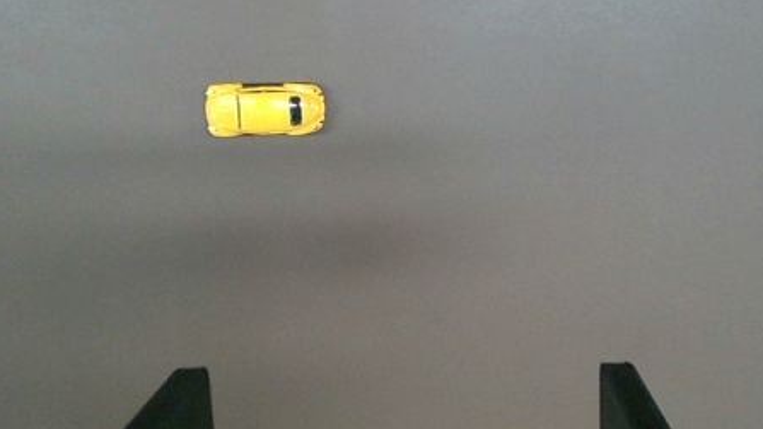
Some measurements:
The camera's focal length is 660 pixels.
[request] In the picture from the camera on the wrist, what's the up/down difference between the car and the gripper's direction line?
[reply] Up by 3.3 cm
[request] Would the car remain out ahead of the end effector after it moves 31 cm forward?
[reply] Yes
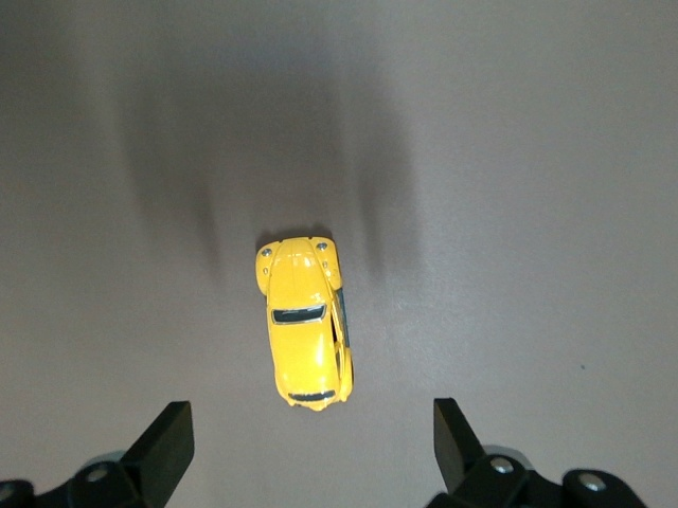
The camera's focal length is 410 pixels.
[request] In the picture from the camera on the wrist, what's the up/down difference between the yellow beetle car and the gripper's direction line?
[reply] Up by 1.9 cm
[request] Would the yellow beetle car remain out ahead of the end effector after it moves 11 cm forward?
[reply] No
